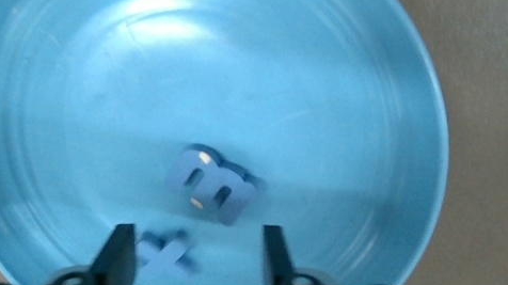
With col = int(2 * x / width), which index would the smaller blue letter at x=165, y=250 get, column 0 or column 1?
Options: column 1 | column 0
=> column 0
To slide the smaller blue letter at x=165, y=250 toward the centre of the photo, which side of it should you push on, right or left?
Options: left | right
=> left
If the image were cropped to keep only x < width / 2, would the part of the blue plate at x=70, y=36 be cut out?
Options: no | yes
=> no
